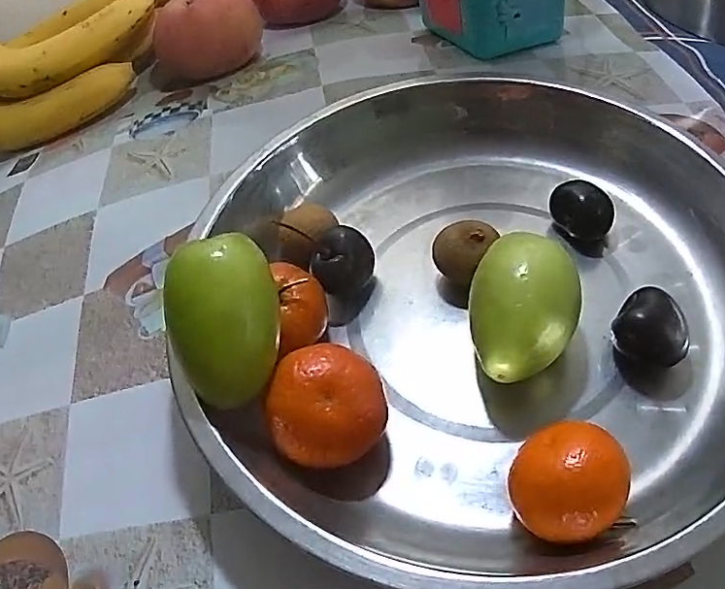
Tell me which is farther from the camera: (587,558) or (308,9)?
(308,9)

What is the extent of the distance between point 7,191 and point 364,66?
0.805 feet

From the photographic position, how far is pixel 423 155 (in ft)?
0.92

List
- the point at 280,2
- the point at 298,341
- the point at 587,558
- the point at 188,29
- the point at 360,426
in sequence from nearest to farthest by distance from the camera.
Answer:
the point at 587,558 < the point at 360,426 < the point at 298,341 < the point at 188,29 < the point at 280,2

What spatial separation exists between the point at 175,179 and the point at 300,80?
0.338 ft

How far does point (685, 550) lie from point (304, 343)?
14.2 cm

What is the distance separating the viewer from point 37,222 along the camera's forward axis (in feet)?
1.04

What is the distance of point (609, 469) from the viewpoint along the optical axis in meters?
0.15

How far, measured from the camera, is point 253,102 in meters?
0.35

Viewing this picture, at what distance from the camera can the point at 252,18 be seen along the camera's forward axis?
364 mm

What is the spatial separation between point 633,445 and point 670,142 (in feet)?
0.45

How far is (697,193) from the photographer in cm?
22.6

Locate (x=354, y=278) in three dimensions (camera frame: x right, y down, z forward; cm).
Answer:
(-0.3, -0.6, 22.8)

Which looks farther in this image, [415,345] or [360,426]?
[415,345]

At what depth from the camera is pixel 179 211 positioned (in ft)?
0.97

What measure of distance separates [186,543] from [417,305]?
125mm

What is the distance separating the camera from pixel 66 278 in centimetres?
28.3

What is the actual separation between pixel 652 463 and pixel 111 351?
223 mm

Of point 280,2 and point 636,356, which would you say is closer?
point 636,356

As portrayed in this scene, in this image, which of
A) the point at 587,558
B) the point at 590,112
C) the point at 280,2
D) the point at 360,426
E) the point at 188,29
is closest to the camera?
the point at 587,558

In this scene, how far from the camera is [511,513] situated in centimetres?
17.5

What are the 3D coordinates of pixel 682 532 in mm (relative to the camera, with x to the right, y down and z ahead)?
(87, 59, 134)

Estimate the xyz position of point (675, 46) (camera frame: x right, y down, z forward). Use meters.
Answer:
(0.208, -0.184, 0.345)
